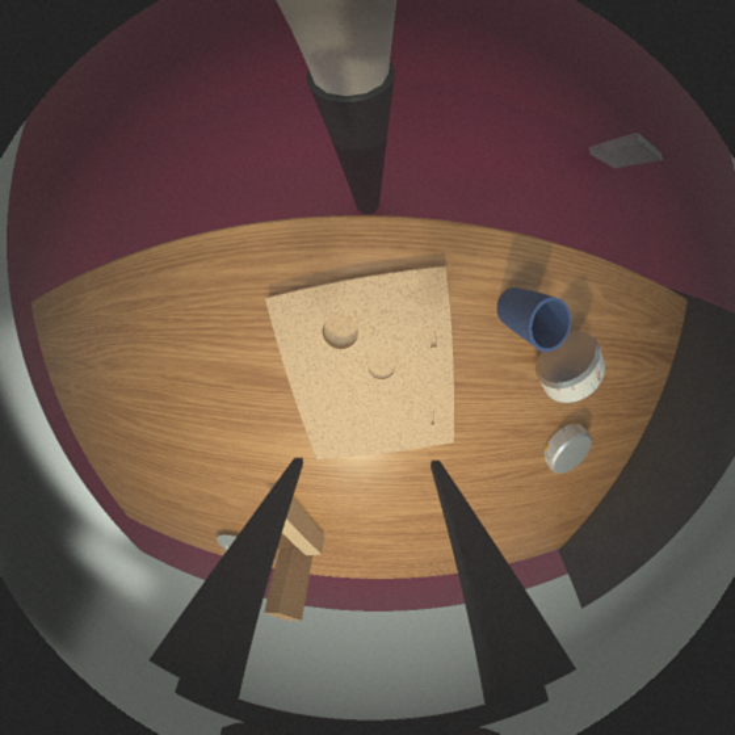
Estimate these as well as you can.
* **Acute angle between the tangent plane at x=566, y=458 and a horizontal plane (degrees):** 0
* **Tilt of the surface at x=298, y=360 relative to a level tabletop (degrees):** 0
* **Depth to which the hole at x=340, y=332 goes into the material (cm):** 1
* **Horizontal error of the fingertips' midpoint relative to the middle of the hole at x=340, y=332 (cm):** 4
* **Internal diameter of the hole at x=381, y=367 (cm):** 3
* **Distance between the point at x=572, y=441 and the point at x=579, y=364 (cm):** 17
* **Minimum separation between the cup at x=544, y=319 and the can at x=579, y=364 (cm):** 4
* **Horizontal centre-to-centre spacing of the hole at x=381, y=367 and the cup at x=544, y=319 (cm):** 16
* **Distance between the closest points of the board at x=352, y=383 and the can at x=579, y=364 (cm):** 10
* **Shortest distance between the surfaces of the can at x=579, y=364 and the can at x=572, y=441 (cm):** 12
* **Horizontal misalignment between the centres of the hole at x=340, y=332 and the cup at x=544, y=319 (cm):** 19
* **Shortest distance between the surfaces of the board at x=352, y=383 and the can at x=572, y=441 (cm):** 17
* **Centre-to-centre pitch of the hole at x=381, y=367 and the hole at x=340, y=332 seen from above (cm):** 6
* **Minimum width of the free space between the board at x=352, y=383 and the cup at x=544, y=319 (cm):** 6
